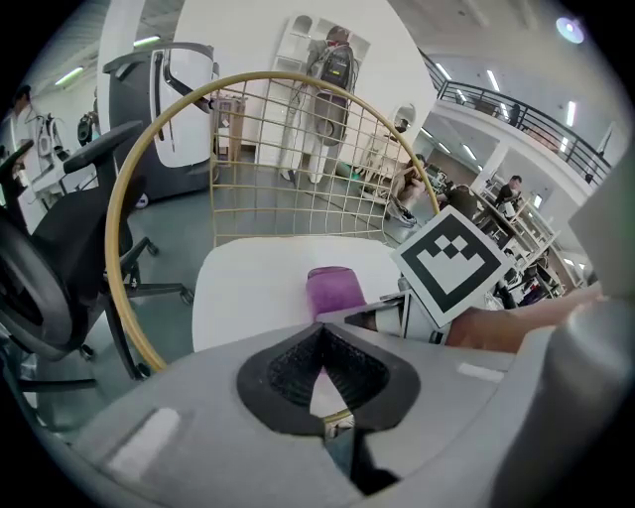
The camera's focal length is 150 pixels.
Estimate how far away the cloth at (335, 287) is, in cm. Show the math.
Actual size ≈ 7.3 cm
Opposite edges: (306, 297), (358, 280)
Size in the image = √((358 − 306)² + (297 − 280)²) = 55 px
Distance from the camera = focal length × actual size ÷ size in the image = 150 × 7.3 ÷ 55 = 19.9 cm
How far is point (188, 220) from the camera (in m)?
0.733
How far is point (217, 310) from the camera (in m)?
0.146
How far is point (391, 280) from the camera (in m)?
0.290
